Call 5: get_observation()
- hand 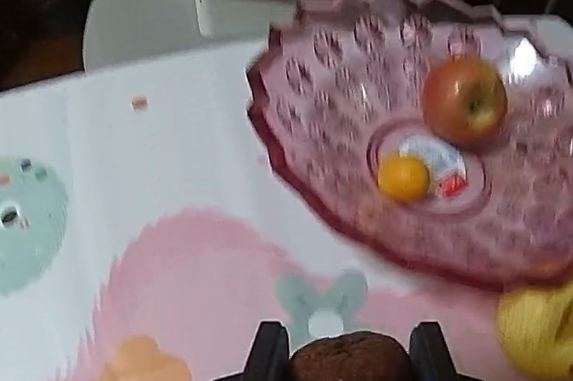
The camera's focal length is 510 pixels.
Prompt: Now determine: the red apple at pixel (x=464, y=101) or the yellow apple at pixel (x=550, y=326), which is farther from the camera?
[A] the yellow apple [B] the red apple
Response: B

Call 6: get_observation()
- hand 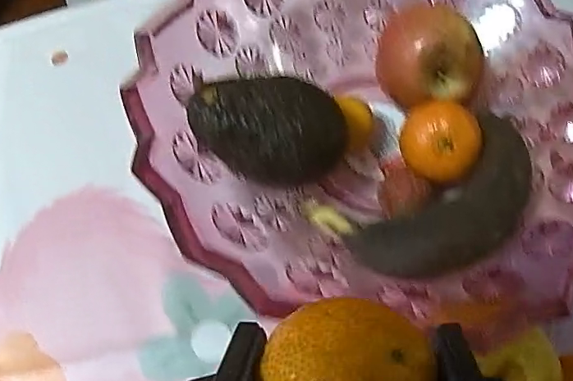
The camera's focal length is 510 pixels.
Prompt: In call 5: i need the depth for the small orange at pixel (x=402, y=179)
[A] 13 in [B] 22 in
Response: A

